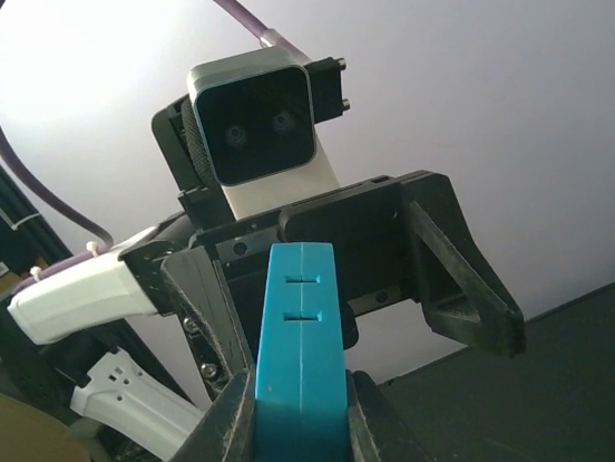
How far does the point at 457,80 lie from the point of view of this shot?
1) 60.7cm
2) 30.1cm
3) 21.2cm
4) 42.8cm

1

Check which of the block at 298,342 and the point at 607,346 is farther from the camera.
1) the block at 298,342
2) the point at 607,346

2

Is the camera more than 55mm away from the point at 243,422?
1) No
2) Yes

2

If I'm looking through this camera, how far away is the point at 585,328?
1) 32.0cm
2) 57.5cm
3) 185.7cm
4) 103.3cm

2

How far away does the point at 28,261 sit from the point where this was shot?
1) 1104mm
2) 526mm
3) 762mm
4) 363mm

3

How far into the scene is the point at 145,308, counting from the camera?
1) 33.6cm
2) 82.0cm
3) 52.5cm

1

